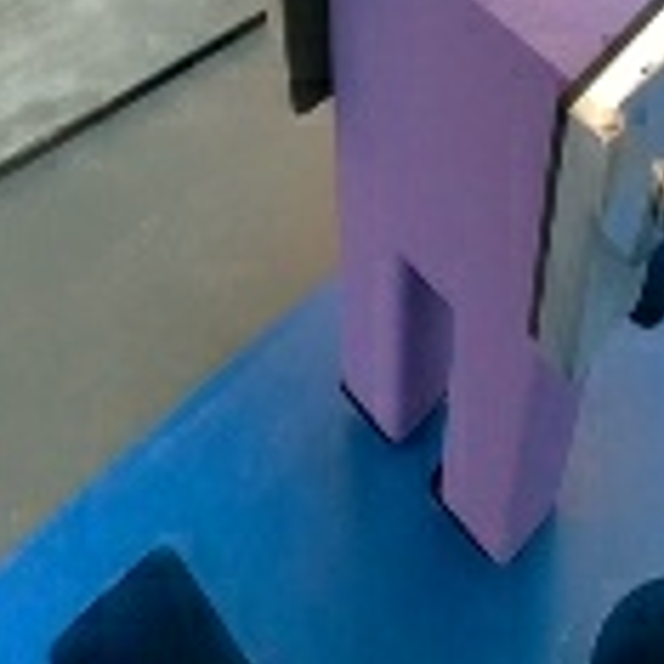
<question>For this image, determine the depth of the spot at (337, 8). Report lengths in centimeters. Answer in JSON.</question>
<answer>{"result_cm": 14.7}</answer>
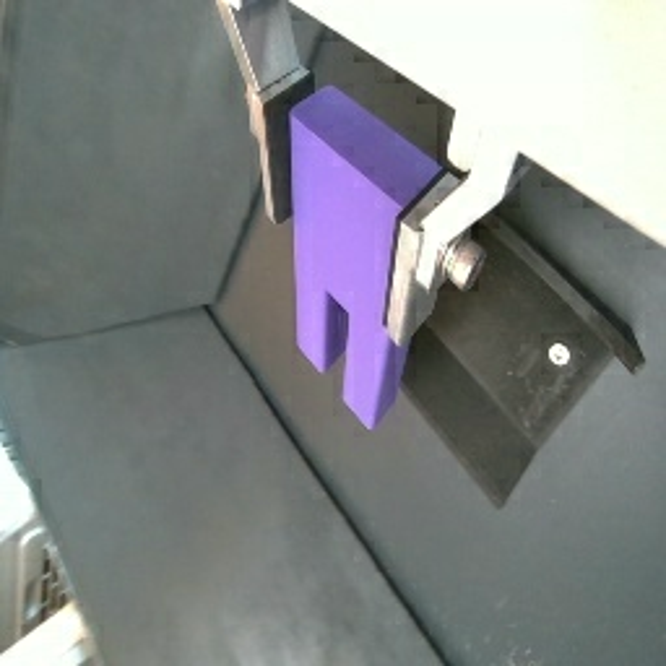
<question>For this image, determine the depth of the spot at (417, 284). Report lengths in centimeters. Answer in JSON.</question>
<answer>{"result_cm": 11.5}</answer>
